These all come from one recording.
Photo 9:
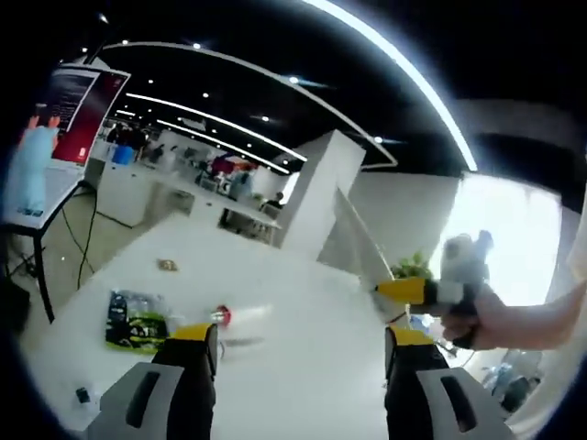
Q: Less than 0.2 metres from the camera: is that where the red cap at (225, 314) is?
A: no
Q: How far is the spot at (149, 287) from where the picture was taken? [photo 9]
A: about 0.322 metres
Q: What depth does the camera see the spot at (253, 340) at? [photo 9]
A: about 0.318 metres
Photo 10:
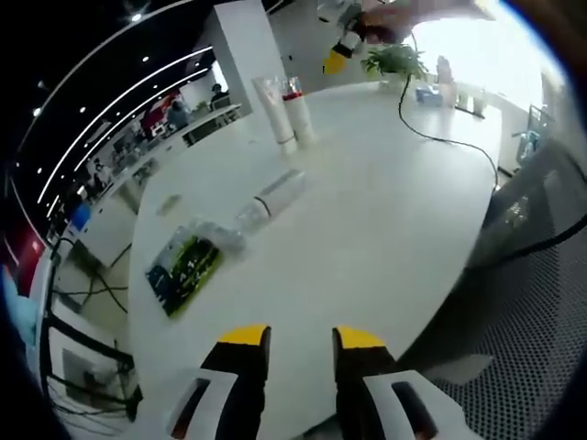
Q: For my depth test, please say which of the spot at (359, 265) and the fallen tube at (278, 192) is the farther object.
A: the fallen tube at (278, 192)
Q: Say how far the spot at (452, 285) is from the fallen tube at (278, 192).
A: about 0.247 metres
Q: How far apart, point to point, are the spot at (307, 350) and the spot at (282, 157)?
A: about 0.370 metres
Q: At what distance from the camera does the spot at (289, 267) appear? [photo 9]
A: about 0.996 metres
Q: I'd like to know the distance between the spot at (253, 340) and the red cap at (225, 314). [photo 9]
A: about 0.080 metres
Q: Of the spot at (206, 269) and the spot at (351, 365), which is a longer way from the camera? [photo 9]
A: the spot at (206, 269)
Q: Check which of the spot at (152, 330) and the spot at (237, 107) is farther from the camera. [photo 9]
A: the spot at (237, 107)
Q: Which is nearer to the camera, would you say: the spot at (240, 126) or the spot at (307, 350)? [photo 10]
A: the spot at (307, 350)
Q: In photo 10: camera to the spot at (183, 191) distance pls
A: about 0.438 metres
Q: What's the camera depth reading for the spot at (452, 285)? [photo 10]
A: about 0.147 metres
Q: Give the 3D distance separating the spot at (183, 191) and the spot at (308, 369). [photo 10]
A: about 0.501 metres
